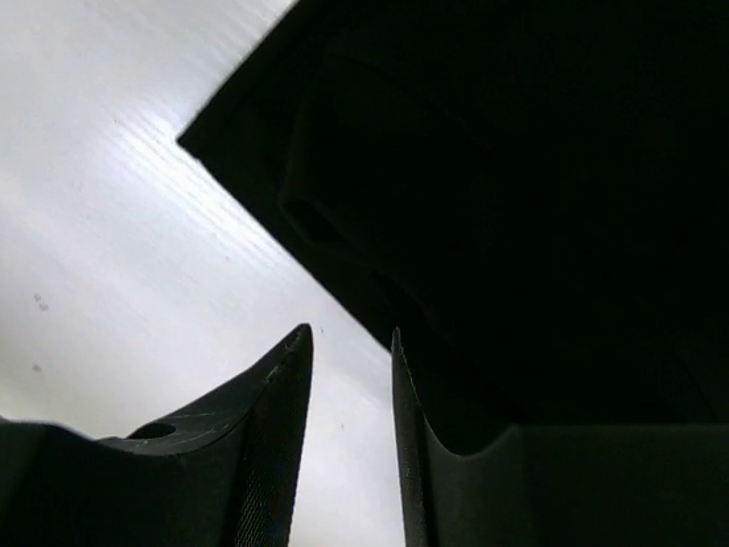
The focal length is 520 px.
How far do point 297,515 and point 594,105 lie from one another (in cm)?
25.0

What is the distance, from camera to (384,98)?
0.189 m

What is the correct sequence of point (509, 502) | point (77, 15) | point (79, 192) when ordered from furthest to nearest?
point (79, 192), point (77, 15), point (509, 502)

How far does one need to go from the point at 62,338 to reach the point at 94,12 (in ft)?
0.505

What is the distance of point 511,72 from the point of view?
0.180 meters

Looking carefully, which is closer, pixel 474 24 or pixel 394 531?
pixel 474 24

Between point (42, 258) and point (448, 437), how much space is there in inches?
9.30

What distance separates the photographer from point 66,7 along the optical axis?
0.649 ft

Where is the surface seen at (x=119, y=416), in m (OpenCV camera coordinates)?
(-0.130, 0.076, 0.274)

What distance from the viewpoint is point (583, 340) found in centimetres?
21.6

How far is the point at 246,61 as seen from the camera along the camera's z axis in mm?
196

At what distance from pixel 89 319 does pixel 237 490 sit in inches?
8.54

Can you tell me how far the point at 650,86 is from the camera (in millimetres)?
176

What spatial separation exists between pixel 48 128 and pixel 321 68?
0.122 meters

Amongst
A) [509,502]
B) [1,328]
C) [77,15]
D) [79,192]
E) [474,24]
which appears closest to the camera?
[509,502]

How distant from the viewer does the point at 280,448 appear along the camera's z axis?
10.1 cm

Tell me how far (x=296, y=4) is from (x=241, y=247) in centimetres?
10.0

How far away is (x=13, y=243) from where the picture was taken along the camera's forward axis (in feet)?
0.792

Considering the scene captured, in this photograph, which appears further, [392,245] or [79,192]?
[79,192]

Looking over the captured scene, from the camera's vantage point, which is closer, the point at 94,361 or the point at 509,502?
the point at 509,502

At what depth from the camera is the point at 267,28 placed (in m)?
0.192

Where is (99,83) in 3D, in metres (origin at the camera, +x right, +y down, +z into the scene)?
(-0.107, -0.076, 0.208)

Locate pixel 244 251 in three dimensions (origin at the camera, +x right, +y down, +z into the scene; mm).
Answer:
(-52, -10, 228)
